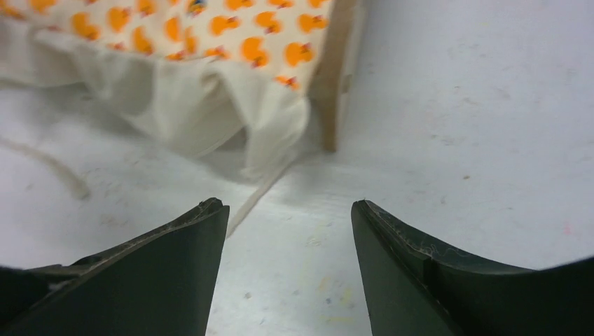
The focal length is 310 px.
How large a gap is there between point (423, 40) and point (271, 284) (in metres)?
0.275

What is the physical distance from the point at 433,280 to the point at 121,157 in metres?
0.326

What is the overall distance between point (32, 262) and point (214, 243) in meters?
0.292

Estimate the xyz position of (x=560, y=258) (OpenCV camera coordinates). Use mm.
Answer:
(217, 74, 244)

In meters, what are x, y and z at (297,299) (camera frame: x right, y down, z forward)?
(0.002, 0.115, 0.263)

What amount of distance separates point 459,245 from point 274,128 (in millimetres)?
194

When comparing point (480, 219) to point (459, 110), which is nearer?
point (480, 219)

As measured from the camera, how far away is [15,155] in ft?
1.077

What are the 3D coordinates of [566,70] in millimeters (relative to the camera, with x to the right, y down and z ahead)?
(250, -90, 276)

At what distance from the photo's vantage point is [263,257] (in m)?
0.274

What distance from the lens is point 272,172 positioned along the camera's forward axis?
0.289 meters

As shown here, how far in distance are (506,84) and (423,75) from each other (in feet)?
0.245

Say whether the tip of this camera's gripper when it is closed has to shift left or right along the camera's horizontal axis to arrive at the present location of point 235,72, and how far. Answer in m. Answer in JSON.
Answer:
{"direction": "left", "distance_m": 0.030}

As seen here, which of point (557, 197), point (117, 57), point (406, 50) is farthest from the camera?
point (406, 50)

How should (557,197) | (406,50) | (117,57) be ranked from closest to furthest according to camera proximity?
1. (117,57)
2. (557,197)
3. (406,50)

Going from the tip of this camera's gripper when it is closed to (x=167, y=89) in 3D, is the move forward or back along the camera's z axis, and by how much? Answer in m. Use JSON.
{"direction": "forward", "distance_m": 0.038}

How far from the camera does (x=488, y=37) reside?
0.959 ft

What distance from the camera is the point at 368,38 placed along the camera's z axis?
30.7cm

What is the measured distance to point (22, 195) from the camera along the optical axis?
0.317m

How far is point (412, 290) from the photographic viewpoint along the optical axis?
0.074 metres

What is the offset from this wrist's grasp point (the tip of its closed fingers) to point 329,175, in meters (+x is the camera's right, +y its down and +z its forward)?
(0.035, -0.011, 0.133)

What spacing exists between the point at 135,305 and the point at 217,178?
0.764ft

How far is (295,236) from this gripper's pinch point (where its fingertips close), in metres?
0.132

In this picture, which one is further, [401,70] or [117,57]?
[401,70]

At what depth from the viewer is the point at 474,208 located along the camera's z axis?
261mm

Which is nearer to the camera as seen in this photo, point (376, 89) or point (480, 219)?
point (480, 219)

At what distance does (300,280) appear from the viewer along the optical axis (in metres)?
0.266
